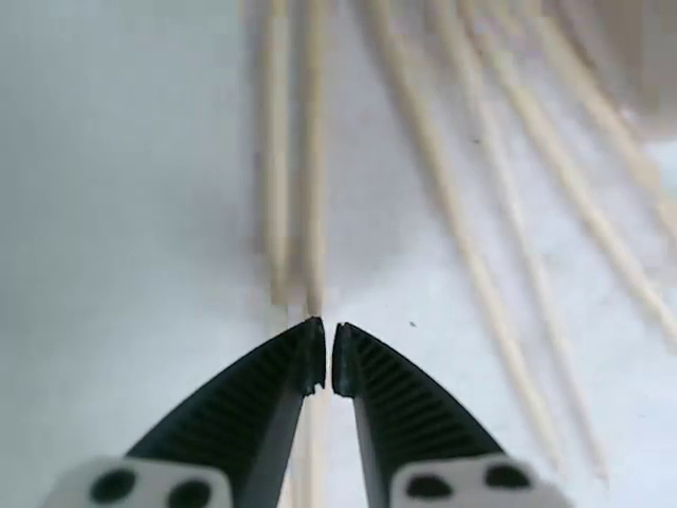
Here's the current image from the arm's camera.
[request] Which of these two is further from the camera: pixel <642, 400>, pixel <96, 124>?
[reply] Pixel <642, 400>.
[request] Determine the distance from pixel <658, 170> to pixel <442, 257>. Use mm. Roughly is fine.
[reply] ~79 millimeters.
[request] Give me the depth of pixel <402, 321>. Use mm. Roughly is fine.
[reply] ~167 millimeters.
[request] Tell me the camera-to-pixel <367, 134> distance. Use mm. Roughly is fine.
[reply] ~148 millimeters.
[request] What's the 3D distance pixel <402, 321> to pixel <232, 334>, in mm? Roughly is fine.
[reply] ~58 millimeters.
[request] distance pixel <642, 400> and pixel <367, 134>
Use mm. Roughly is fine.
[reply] ~154 millimeters.
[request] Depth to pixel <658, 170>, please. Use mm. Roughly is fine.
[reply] ~163 millimeters.
